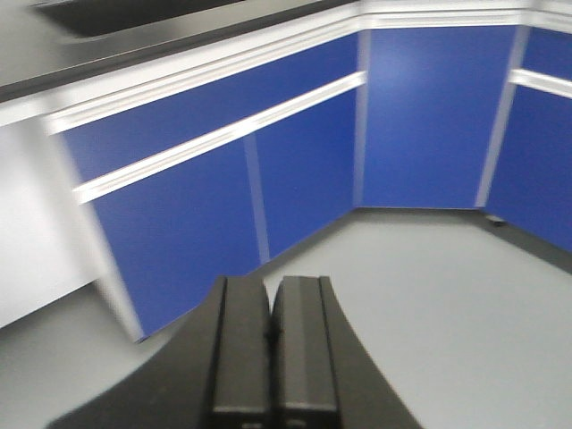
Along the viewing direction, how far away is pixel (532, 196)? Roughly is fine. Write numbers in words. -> one hundred twenty-three centimetres
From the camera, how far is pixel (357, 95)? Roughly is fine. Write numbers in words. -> one hundred sixteen centimetres
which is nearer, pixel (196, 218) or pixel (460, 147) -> pixel (196, 218)
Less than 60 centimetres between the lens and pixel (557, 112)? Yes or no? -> no
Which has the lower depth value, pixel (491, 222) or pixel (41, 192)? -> pixel (41, 192)
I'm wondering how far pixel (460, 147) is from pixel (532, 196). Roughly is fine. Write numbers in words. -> twenty-three centimetres
